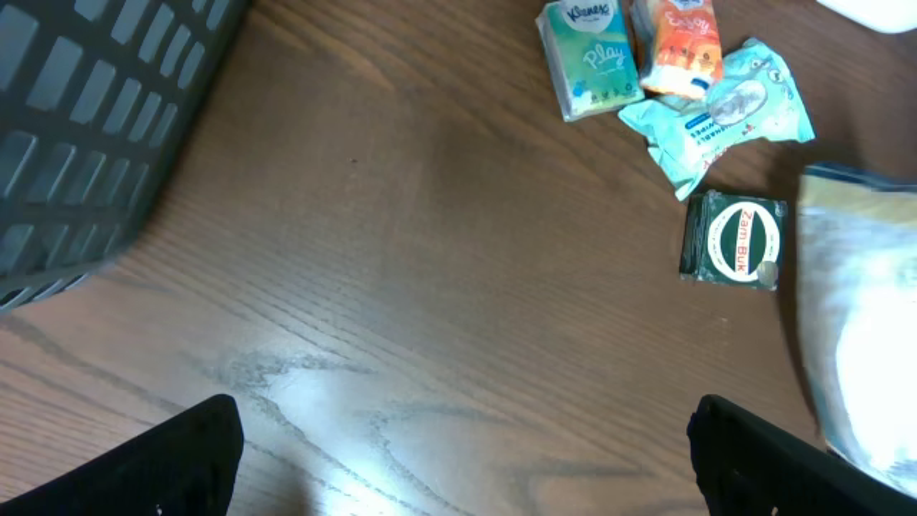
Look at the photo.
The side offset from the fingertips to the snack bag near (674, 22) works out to 0.13 metres right.
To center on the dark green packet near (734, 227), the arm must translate right.
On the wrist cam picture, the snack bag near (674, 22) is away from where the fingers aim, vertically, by 0.08 metres up.
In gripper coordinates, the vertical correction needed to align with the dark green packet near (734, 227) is 0.05 metres down.
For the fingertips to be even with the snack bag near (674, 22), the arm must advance 0.26 metres.
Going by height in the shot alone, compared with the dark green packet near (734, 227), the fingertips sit lower.
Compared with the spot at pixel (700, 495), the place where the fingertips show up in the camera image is higher.
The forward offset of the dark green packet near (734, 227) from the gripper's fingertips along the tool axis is 0.23 metres.
